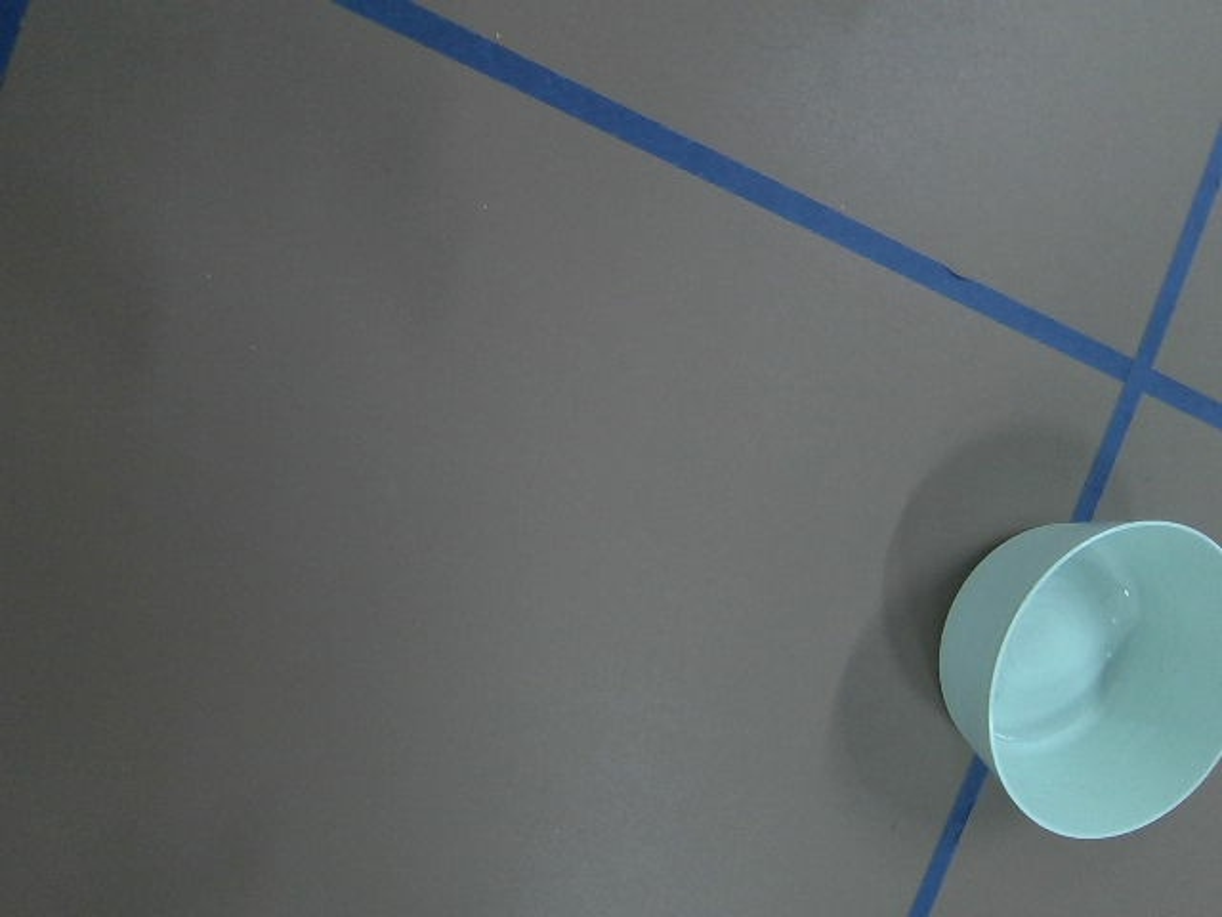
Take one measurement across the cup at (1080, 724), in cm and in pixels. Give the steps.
Actual span ≈ 11.5 cm
Opposite edges: (1080, 524), (1080, 837)
Span in pixels = 837 − 524 = 313 px
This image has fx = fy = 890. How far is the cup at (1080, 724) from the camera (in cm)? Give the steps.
Distance = focal length × actual span / span in pixels = 890 × 11.5 / 313 = 32.7 cm
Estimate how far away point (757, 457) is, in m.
0.313
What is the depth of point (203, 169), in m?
0.254
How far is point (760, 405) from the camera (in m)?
0.311
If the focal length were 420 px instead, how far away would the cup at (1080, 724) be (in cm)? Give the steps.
Distance = focal length × actual span / span in pixels = 420 × 11.5 / 313 = 15.4 cm
